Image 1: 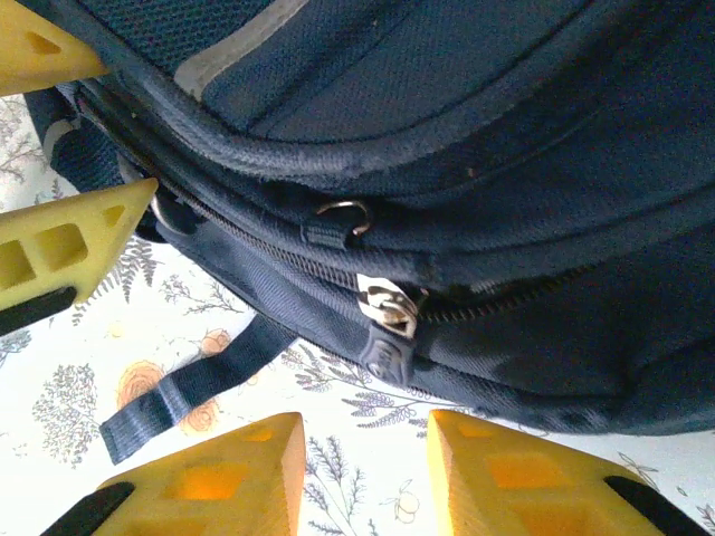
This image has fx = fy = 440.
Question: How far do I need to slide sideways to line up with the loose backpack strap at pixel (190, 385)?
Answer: Left: 9.0 centimeters.

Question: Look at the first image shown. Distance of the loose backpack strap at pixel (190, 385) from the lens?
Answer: 22.9 centimeters.

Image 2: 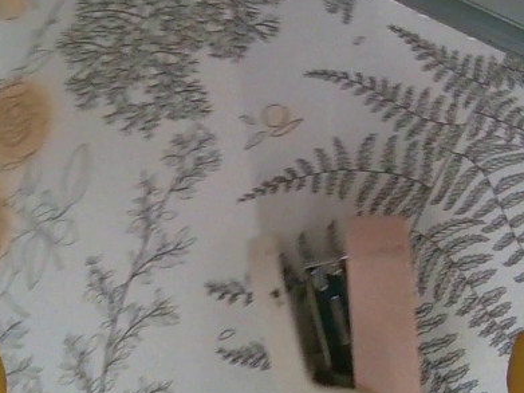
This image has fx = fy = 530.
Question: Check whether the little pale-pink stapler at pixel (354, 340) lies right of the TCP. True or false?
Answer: True.

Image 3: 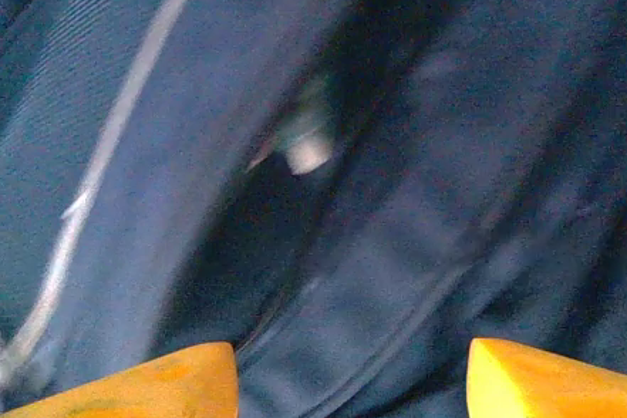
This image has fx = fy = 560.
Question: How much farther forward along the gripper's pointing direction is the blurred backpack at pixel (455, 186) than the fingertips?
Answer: 8.7 centimeters.

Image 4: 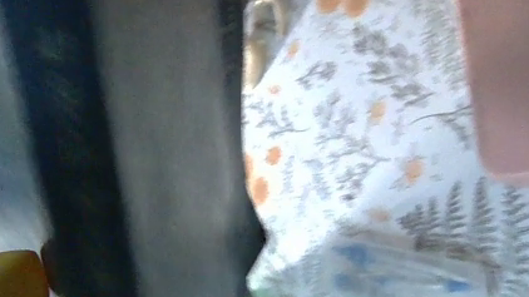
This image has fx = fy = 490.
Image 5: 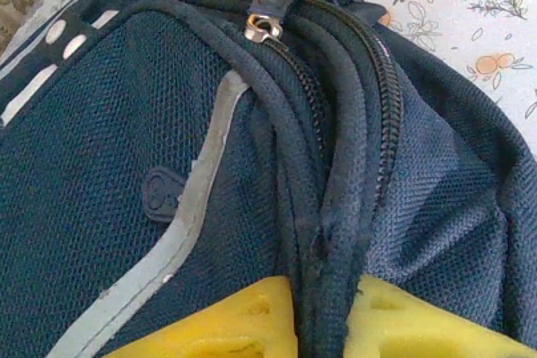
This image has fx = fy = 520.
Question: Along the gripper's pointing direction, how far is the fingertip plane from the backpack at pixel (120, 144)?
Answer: 6.7 centimeters.

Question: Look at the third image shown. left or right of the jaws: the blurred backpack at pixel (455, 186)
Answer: Right.

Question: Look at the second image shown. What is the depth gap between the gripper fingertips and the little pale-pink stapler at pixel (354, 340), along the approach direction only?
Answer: 2.8 centimeters.

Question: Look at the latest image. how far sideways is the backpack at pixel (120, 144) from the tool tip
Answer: Left: 5.9 centimeters.

